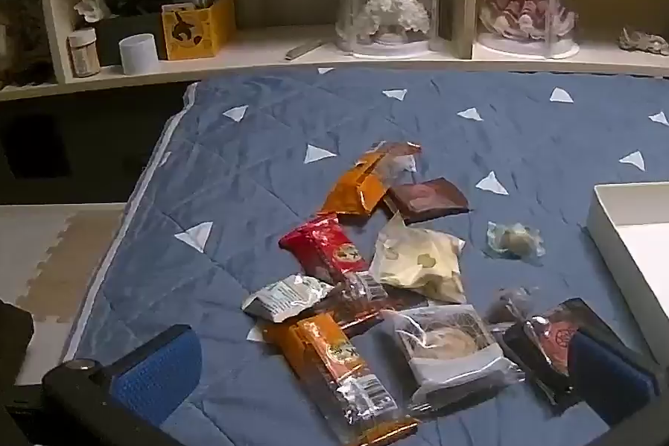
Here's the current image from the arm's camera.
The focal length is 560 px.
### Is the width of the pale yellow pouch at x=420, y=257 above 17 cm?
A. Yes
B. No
B.

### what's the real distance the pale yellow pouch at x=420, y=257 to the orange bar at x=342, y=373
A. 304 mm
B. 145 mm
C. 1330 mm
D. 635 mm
B.

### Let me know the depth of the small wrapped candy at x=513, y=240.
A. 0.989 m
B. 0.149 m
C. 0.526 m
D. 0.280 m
C.

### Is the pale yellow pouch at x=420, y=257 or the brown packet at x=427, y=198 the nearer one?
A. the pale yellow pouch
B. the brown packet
A.

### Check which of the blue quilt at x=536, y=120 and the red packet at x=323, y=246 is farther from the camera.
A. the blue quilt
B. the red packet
A.

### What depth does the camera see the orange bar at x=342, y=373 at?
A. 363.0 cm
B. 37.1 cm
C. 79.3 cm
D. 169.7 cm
B.

